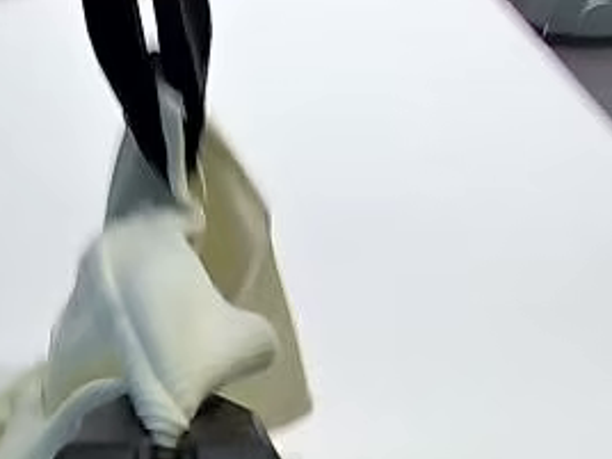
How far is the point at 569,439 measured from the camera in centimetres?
39.8

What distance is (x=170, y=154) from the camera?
0.22m

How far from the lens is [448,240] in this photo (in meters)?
0.53

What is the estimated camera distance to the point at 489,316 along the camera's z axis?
0.47 m

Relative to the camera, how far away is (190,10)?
23.2cm

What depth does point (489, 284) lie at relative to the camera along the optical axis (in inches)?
19.50

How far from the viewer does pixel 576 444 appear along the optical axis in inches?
15.59

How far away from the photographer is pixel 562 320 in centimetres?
47.9

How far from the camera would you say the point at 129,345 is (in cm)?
9.0
